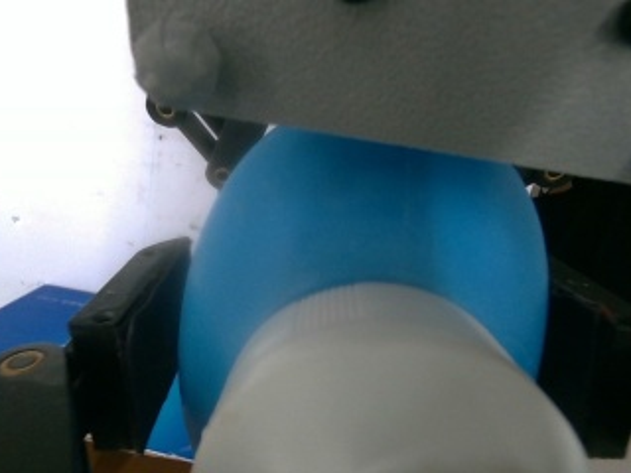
Farther one, the pale cap seen at x=389, y=385 or the surface at x=608, y=422?
The surface at x=608, y=422
Looking at this photo, what's the depth of the surface at x=62, y=81?
Roughly 12.6 inches
Which is further into the scene, the surface at x=249, y=184 or the surface at x=131, y=231?
The surface at x=131, y=231
In three-dimensional space, how far apart are the surface at x=598, y=401 and the pale cap seen at x=389, y=385?
Roughly 2.0 inches
